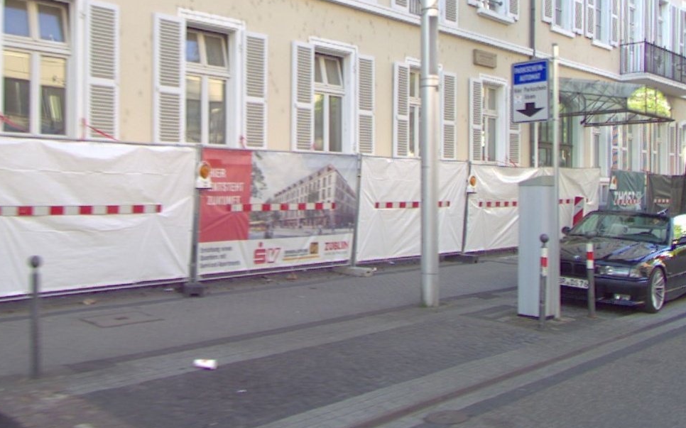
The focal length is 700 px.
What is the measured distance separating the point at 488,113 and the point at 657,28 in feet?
36.4

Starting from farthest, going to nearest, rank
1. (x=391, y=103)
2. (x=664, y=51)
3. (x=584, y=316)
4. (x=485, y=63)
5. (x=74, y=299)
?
(x=664, y=51), (x=485, y=63), (x=391, y=103), (x=584, y=316), (x=74, y=299)

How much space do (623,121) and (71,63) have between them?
18.6 metres

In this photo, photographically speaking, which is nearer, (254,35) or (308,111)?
(254,35)

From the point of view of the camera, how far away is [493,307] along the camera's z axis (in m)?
9.52

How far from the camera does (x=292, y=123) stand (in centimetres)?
1224

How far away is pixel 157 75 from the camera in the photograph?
32.7 ft

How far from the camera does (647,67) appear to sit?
24.9 meters

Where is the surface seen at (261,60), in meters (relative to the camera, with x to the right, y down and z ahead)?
(-1.34, -2.44, 11.56)

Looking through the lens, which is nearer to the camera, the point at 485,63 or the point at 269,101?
the point at 269,101

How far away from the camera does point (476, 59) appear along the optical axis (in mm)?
16804

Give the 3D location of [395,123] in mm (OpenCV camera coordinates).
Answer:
(1008, -1745, 14504)

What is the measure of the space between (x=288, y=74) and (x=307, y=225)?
2629 millimetres

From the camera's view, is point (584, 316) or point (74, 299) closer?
point (74, 299)

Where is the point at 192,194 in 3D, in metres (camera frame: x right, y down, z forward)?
(-2.24, -0.27, 10.29)

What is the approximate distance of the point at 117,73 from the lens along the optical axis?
945 centimetres

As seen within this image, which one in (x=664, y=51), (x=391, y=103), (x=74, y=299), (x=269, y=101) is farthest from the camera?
(x=664, y=51)

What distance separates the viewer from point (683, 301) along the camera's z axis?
10885 millimetres

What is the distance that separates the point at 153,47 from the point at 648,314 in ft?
24.4

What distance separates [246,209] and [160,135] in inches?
65.1

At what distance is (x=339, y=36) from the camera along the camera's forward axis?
1317 cm

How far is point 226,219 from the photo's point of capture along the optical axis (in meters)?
10.1

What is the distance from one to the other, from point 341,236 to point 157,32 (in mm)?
4487
